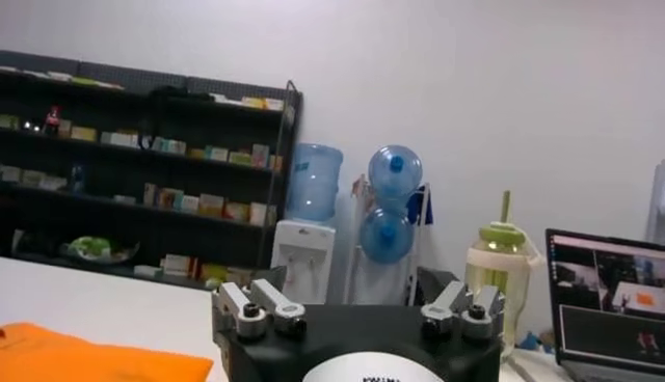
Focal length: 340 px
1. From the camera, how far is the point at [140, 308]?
0.602 meters
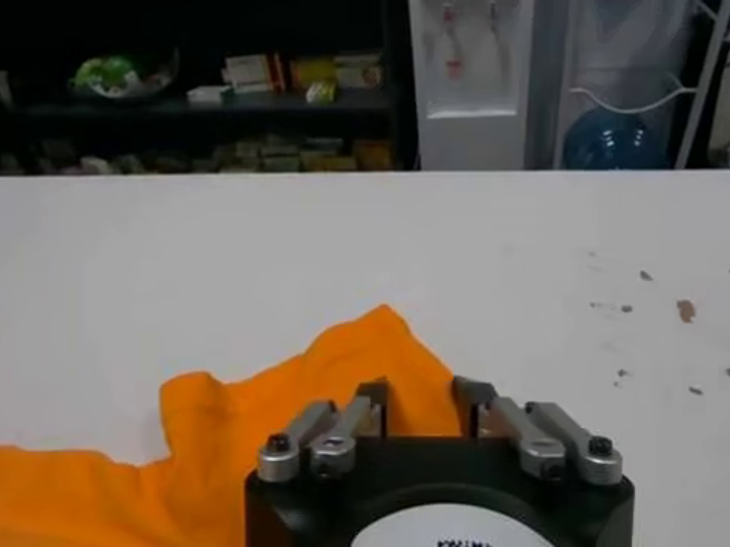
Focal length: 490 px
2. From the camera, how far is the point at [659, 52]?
1.431 meters
